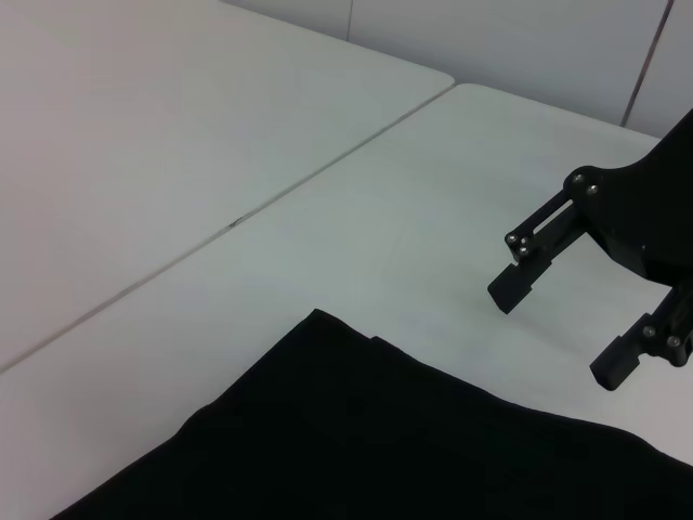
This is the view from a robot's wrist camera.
[INFO] farther-by the point at 43,22 vs the point at 51,244 (cm): 35.0
[INFO] the point at 389,405 distance from lens (cm): 35.3
[INFO] the point at 65,203/the point at 619,60 farther from lens: point at 619,60
[INFO] farther from camera (the point at 406,250 vs the point at 236,449): point at 406,250
[INFO] distance from the point at 65,203 to the point at 43,22 (cm): 42.2
